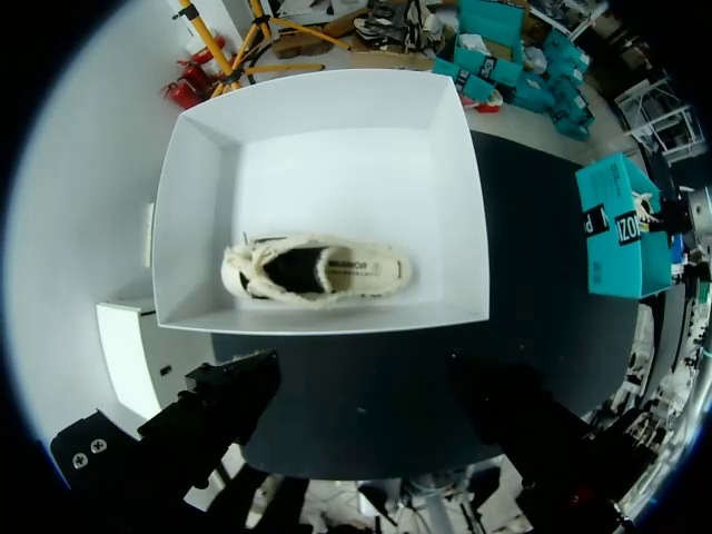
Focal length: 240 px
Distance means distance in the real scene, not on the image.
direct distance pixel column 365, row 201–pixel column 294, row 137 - 0.17 m
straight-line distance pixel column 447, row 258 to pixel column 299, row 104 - 0.30 m
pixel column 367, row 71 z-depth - 0.20 m
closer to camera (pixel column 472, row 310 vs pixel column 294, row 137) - pixel column 472, row 310
